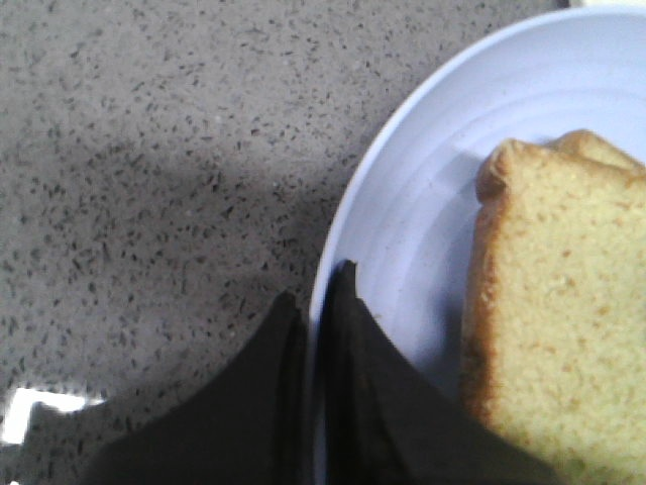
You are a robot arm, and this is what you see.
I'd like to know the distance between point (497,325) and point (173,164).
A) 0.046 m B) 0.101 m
B) 0.101 m
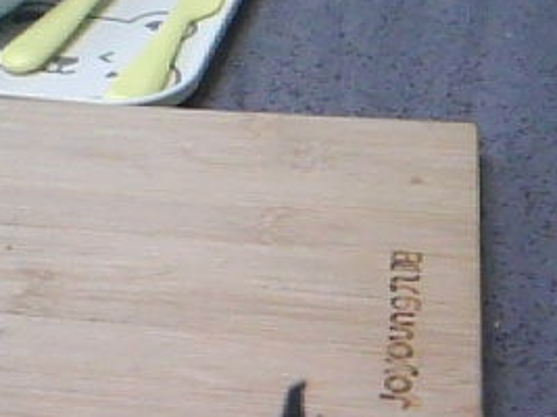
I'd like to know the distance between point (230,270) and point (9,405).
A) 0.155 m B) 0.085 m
B) 0.085 m
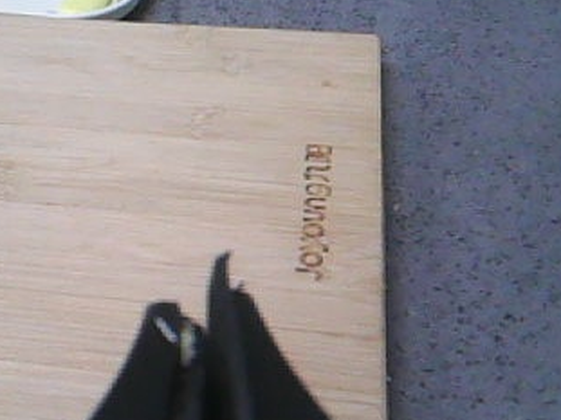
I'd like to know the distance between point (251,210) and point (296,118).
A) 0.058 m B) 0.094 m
A) 0.058 m
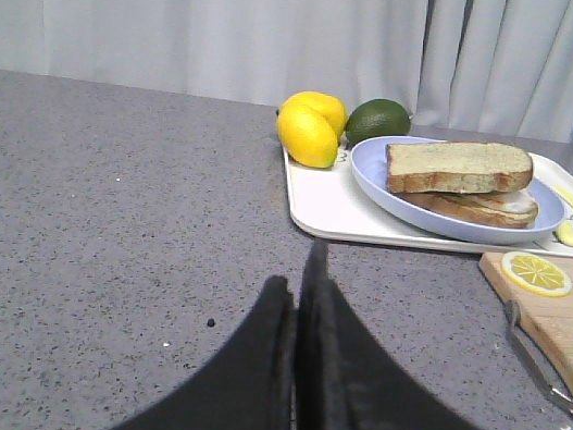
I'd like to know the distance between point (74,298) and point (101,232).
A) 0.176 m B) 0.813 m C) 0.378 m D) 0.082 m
D) 0.082 m
